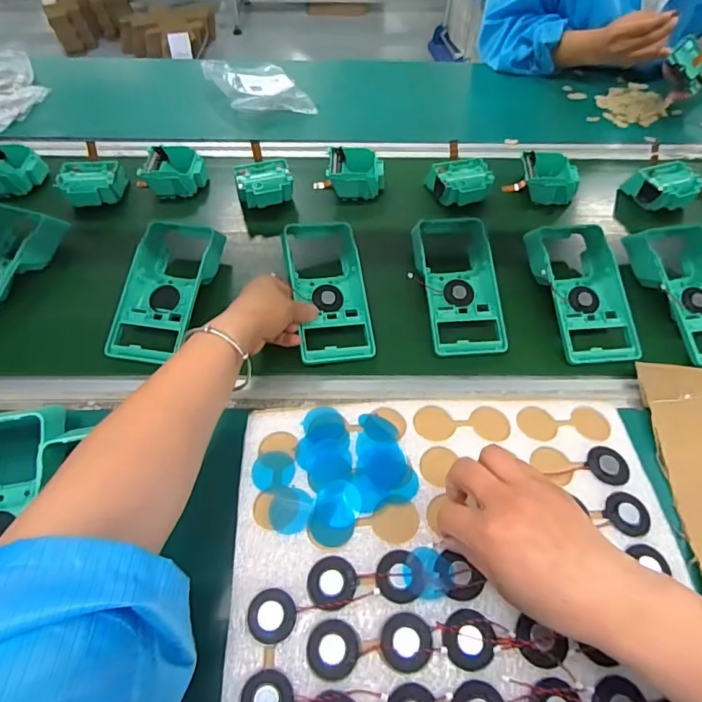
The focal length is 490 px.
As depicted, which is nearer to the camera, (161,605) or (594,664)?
(161,605)

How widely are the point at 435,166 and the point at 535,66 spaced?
43.7 cm

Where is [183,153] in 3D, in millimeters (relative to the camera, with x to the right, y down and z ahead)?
(-244, -287, 710)

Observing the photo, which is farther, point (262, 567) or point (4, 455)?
point (4, 455)

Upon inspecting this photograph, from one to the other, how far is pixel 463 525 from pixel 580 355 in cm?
30.7

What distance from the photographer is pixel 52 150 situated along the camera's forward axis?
0.79 metres

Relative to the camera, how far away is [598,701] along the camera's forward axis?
30.3cm

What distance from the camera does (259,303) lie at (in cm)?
44.0

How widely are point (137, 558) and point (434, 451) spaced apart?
22.8 centimetres

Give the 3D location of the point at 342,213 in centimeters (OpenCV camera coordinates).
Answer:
(-1.3, -19.6, 69.5)

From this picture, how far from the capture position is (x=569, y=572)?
0.869 feet

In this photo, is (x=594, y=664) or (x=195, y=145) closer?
(x=594, y=664)

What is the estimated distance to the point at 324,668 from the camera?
1.024 feet

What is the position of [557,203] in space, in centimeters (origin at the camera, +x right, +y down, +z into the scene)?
(29.2, -20.9, 69.1)

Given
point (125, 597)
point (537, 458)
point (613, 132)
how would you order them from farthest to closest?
point (613, 132) > point (537, 458) > point (125, 597)

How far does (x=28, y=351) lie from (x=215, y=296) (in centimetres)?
24.8

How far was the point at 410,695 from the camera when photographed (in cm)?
30.5

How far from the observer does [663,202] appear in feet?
2.19

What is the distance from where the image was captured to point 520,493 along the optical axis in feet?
0.98

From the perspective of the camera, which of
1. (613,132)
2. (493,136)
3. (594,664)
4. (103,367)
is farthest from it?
(493,136)

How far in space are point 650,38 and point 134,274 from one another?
2.804ft

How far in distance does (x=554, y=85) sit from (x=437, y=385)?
76.0 cm

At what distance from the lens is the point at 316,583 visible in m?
0.34
